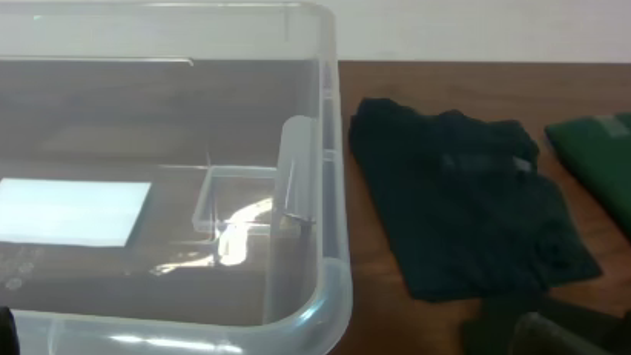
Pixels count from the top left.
Relative to the camera, point <168, 22> sits at a depth of thirty-three centimetres.
The distance between the camera and point <439, 288> comes out to thirty-one centimetres.
Seen from the camera, the dark navy garment at <458, 194> lies at a depth of thirty-five centimetres.
Of point <559, 22> and point <610, 212>, the more remote from the camera is point <559, 22>.
